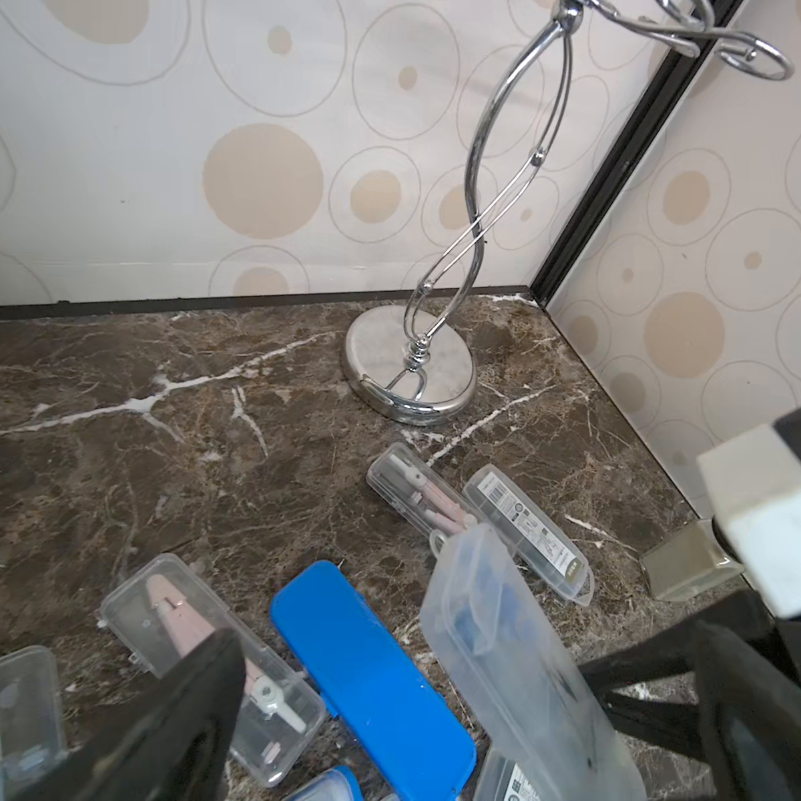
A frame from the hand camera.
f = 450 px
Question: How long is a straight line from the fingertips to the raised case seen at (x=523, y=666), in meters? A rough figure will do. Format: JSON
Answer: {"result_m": 0.04}

